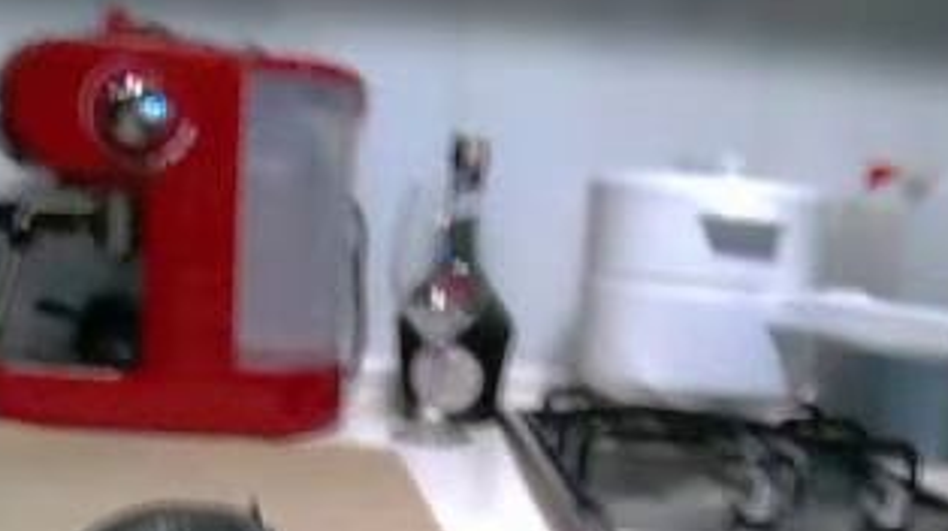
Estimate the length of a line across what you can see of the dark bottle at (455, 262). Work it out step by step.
Real size ~ 21.6 cm
Endpoints: (455, 137), (455, 420)
Apparent size = 420 - 137 = 283 px
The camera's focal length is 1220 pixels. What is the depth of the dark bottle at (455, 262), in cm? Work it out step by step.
Depth = focal length * real size / apparent size = 1220 * 21.6 / 283 = 93.1 cm
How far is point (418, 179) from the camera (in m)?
1.01
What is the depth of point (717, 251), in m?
0.84
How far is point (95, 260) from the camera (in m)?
0.96
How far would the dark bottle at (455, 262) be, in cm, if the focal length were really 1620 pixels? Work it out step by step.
Depth = focal length * real size / apparent size = 1620 * 21.6 / 283 = 123.6 cm
